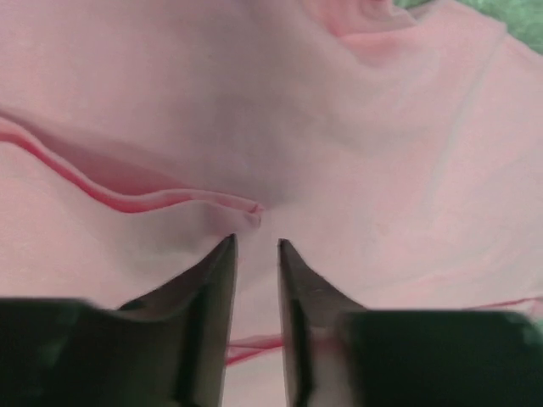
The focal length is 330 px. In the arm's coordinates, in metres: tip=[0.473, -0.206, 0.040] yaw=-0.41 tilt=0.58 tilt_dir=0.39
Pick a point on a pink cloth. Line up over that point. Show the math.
Pink cloth: pixel (379, 125)
Where the gripper would land: (239, 220)
Offset right in the image ~ 0.078 m
Offset up in the image ~ 0.043 m
Image right, in the arm's axes = (cos(yaw), sin(yaw)) = (cos(-0.41), sin(-0.41)) = (0.917, -0.399)
Image up, in the arm's axes = (-sin(yaw), cos(yaw)) = (0.399, 0.917)
Move = offset right * image right + offset up * image up = 0.078 * (0.917, -0.399) + 0.043 * (0.399, 0.917) = (0.089, 0.008) m
Target = tip + move = (0.473, -0.206) + (0.089, 0.008) = (0.562, -0.198) m
Length of the move = sqrt(0.089**2 + 0.008**2) = 0.089 m
Lined up before the move (within 0.02 m)? 0.089 >= 0.02, so no
